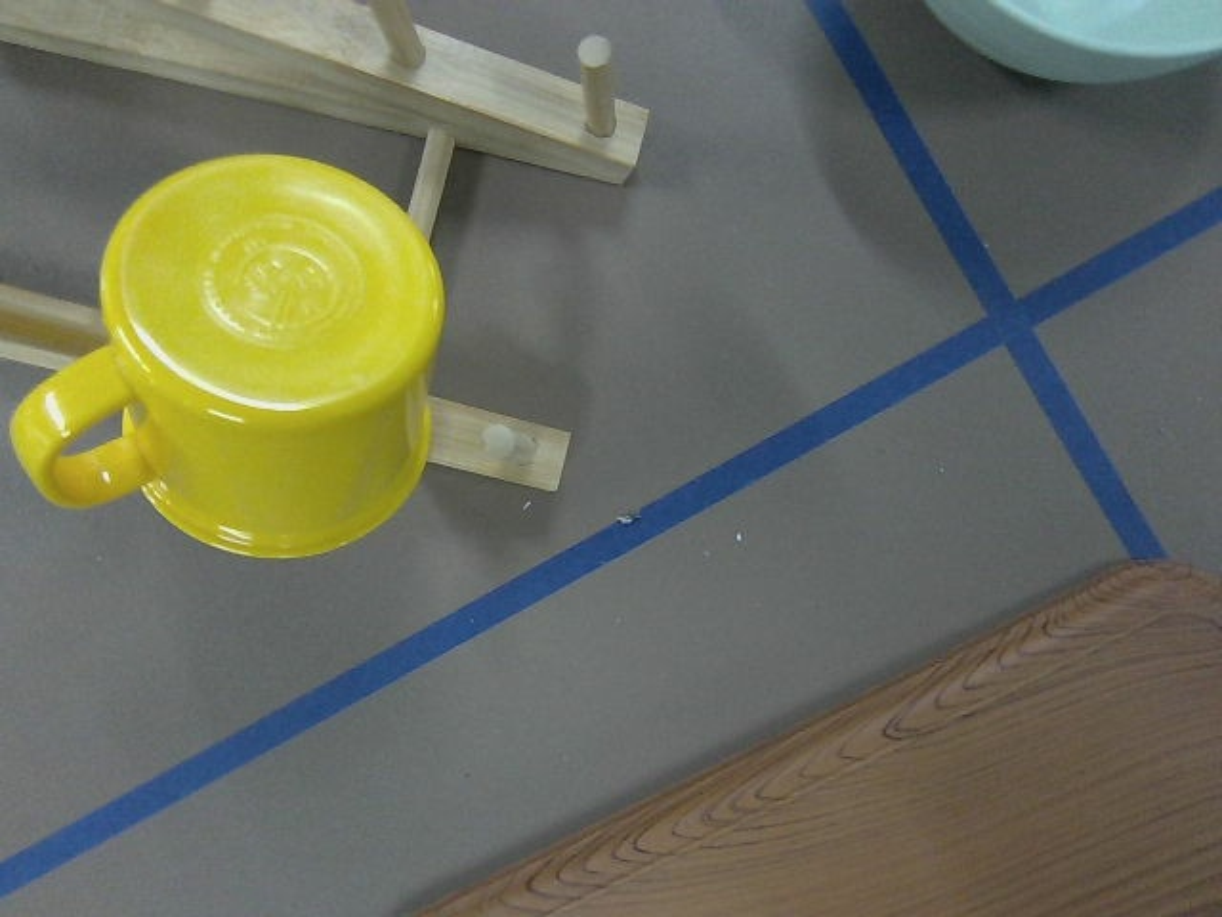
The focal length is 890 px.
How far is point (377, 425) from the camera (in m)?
0.187
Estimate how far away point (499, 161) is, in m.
0.284
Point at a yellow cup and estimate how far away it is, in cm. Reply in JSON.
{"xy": [273, 304], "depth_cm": 17.5}
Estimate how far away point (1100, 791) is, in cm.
25.5
